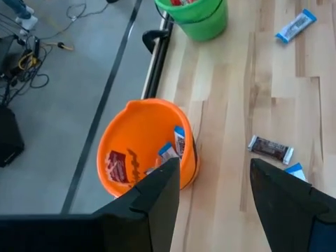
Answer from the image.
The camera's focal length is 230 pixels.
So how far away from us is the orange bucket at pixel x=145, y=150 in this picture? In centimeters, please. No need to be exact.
The depth of the orange bucket at pixel x=145, y=150 is 46 centimeters.
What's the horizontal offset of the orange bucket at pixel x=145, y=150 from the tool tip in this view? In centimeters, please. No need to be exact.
The left-right offset of the orange bucket at pixel x=145, y=150 with respect to the end effector is 11 centimeters left.
